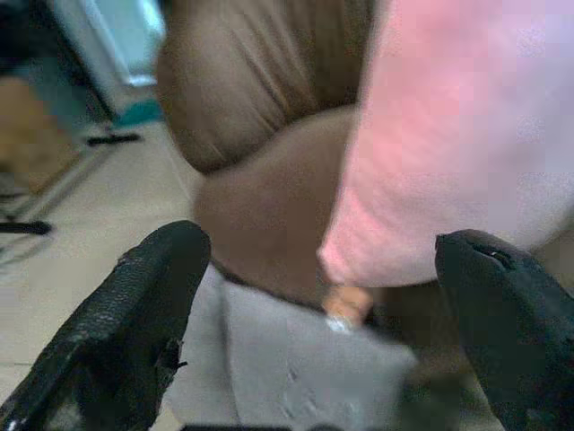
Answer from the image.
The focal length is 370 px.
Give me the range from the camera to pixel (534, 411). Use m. approximately 0.064 metres
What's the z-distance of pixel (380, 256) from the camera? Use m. approximately 0.292 metres
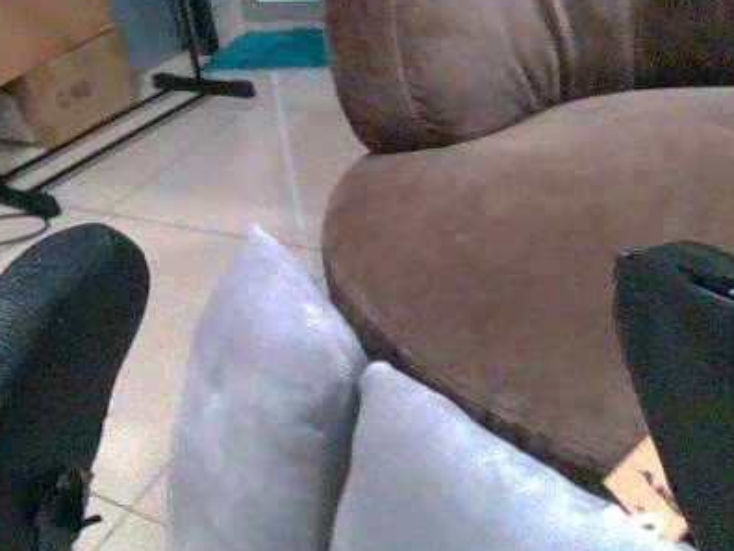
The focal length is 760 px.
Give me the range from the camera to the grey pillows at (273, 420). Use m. approximately 0.538 metres
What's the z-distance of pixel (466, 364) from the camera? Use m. approximately 0.507 metres
